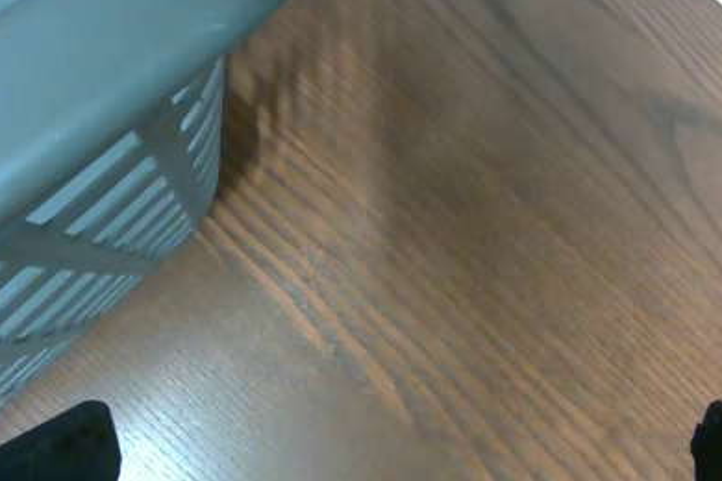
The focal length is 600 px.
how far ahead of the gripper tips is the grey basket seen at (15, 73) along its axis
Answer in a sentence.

The axial distance from the jaws to the grey basket is 0.01 metres.

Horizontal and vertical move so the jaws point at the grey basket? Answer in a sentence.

To center the grey basket on the tool axis, the gripper moves 0.05 metres to the left and 0.06 metres up.

